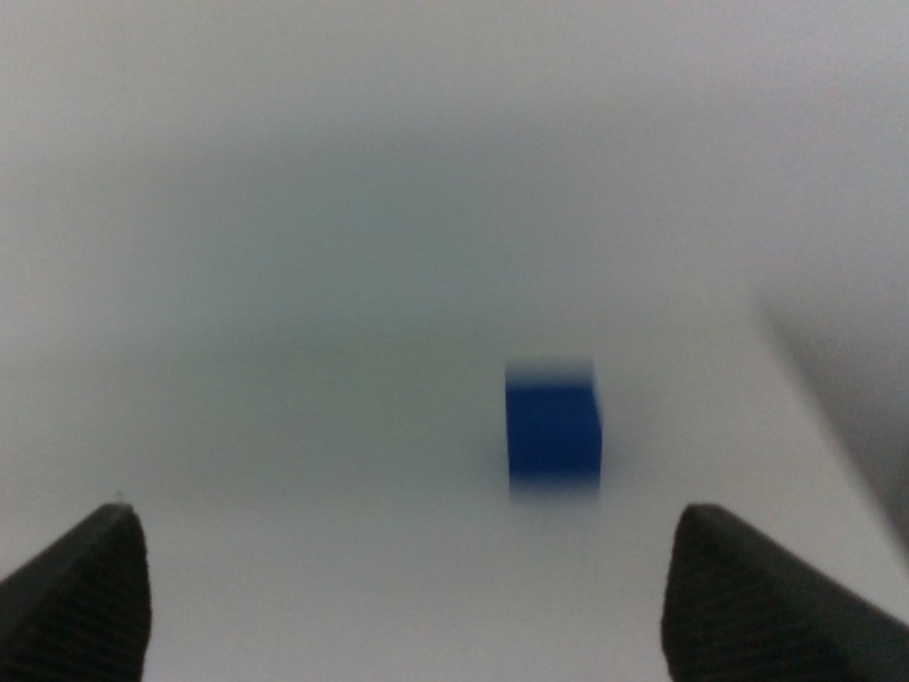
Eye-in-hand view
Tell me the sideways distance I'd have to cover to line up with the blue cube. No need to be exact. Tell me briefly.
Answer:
About 4 inches right, I think.
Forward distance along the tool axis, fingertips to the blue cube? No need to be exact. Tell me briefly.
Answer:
12 inches or so.
